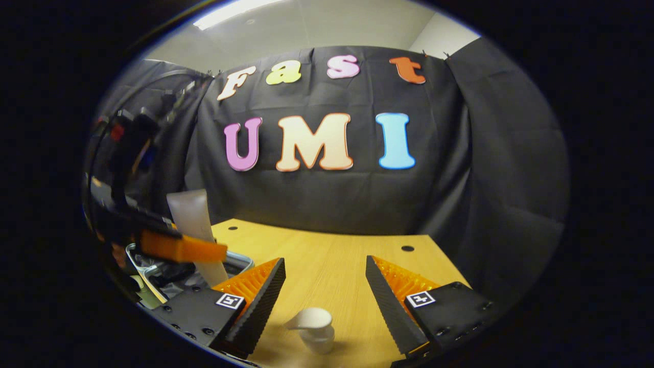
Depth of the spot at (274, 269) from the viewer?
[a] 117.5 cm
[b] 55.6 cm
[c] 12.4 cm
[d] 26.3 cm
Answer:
c
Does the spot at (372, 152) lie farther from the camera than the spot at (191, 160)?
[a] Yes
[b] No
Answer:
b
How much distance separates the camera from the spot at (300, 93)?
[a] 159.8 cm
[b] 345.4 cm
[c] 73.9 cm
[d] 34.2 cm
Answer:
c
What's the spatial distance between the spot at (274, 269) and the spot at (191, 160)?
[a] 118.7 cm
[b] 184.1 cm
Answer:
a
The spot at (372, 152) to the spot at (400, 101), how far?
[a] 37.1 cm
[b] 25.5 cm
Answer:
a
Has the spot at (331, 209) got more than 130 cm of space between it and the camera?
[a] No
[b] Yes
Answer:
a
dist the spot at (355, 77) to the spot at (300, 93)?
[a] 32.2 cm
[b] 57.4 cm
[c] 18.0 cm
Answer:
a
